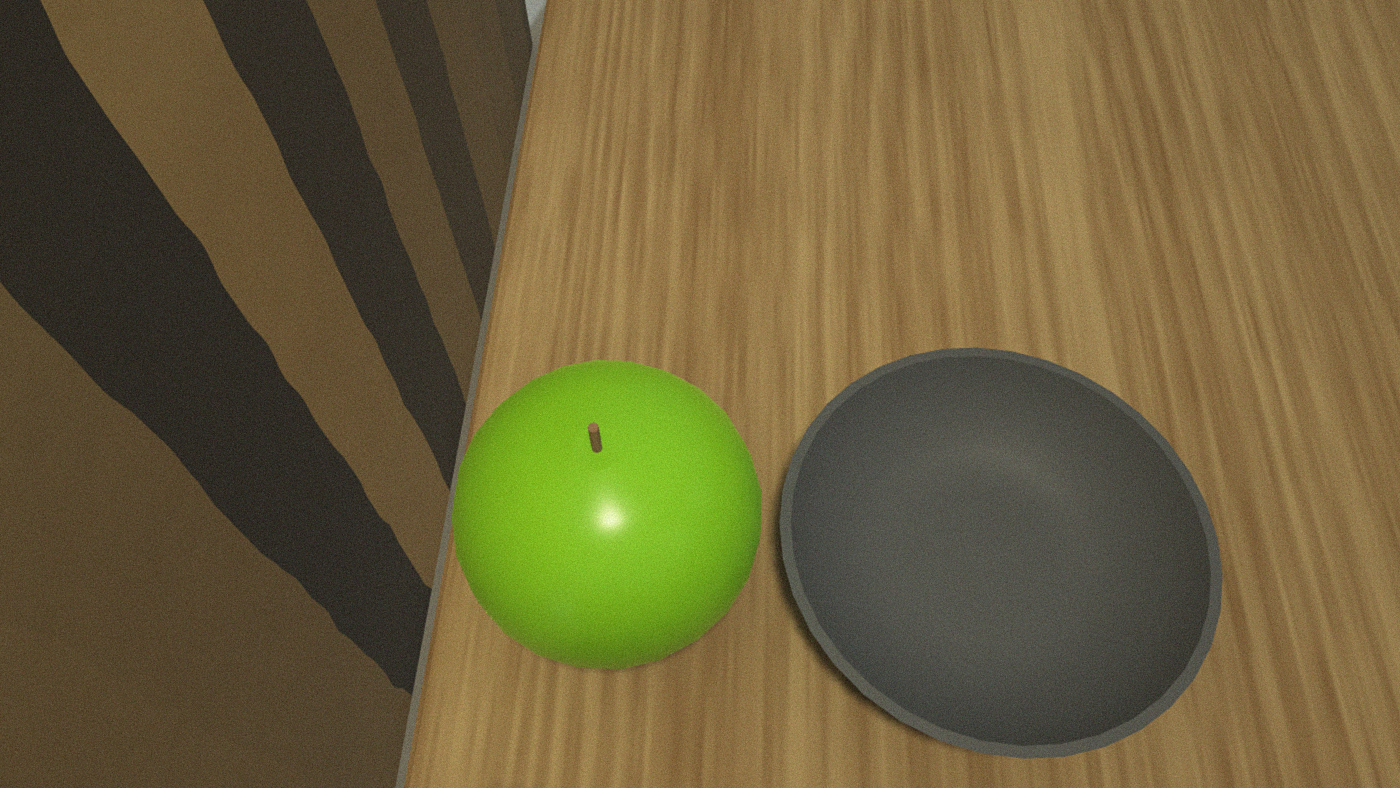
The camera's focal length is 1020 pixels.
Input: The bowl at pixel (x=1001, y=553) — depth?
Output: 30.1cm
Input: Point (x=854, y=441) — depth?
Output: 30.6cm
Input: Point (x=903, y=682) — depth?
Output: 27.3cm
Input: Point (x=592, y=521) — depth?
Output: 23.2cm
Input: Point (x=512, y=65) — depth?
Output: 128.6cm
